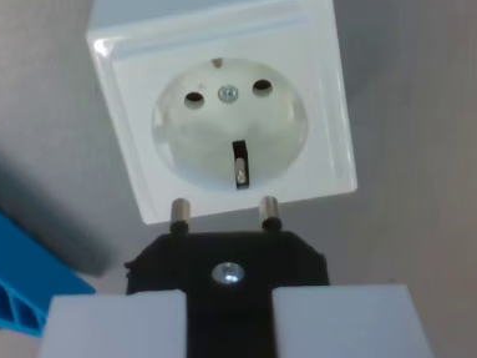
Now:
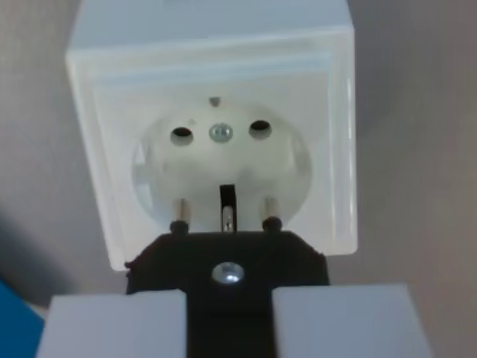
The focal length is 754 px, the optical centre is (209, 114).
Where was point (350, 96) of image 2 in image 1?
[334, 49]
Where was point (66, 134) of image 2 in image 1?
[95, 113]
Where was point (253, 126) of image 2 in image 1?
[256, 86]
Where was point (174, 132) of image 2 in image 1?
[187, 97]
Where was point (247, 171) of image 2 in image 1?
[254, 126]
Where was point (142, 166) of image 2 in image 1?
[161, 127]
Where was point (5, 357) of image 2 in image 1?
hidden
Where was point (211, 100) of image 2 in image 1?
[213, 62]
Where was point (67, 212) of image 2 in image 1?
[102, 185]
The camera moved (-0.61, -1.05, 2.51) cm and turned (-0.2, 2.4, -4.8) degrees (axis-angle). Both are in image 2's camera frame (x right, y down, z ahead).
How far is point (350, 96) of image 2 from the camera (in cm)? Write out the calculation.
In image 1: (334, 49)
Lens distortion: small
Corrected for the turn = (334, 49) rotated by (0.2, -2.4, 4.8) degrees = (307, 56)
Shift in x = 307 − 350 = -43 px
Pixels from centre = 307 − 209 = 98 px
Depth = (focal length × move right − pixels from centre × move ahead) ÷ shift = (754 × (-0.61) − 98 × 2.51) ÷ (-43) = (-459.94 − 245.98) ÷ (-43) = -705.92 ÷ (-43) = 16.4 cm
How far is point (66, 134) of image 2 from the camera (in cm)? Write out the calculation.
In image 1: (95, 113)
Lens distortion: small
Corrected for the turn = (95, 113) rotated by (0.2, -2.4, 4.8) degrees = (63, 99)
Shift in y = 99 − 134 = -35 px
Pixels from centre = 99 − 114 = -15 px
Depth = (focal length × move down − pixels from centre × move ahead) ÷ shift = (754 × (-1.05) − (-15) × 2.51) ÷ (-35) = (-791.7 − (-37.65)) ÷ (-35) = -754.05 ÷ (-35) = 21.5 cm
